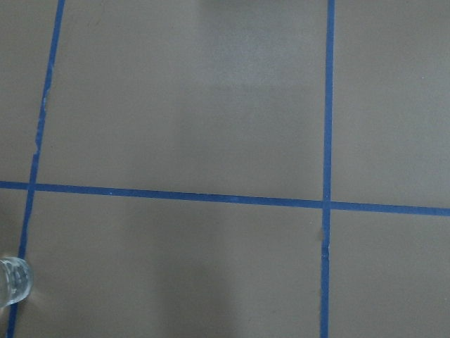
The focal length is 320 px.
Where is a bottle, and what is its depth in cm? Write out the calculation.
Position in the image: (16, 274)
Opposite edges: (16, 258), (16, 302)
Size in the image = 302 − 258 = 44 px
Real size ≈ 5.5 cm
Distance = focal length × real size / size in the image = 320 × 5.5 / 44 = 40.0 cm
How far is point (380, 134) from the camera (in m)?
0.434
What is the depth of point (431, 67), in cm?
44.2
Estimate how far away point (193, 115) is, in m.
0.451
